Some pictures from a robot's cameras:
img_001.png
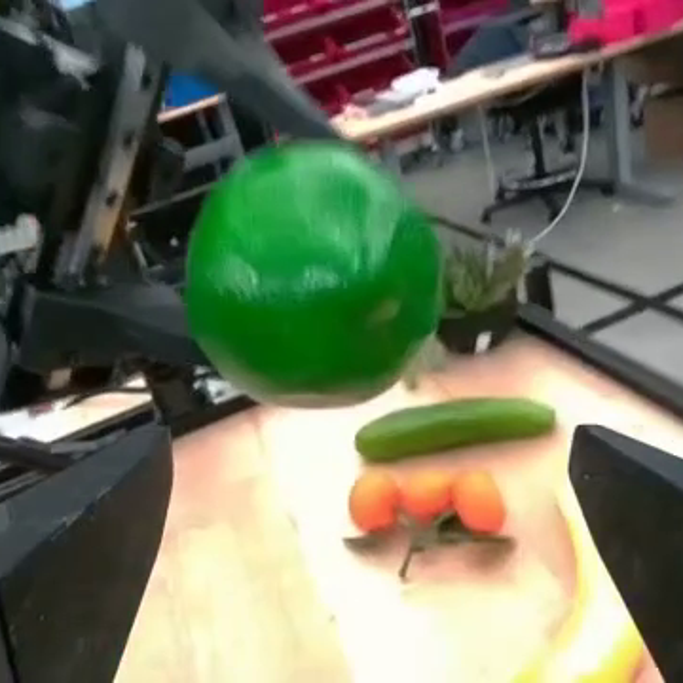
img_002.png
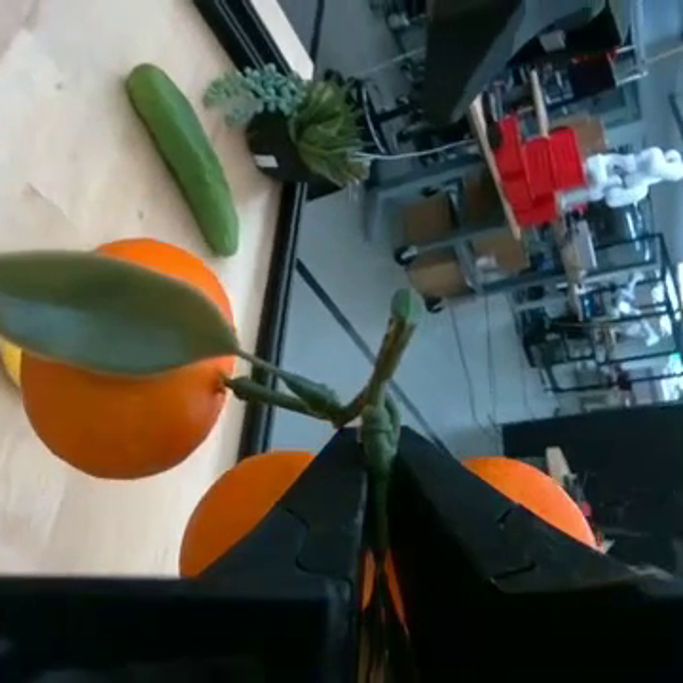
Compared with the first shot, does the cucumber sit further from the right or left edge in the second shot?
right
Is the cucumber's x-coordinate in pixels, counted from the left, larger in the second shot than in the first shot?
no
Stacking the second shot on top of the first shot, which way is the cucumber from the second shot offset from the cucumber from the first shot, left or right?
left
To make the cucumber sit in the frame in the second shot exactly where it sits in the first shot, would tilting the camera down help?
no
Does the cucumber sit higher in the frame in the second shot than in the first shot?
yes
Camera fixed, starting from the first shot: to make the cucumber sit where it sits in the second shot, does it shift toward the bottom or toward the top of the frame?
toward the top
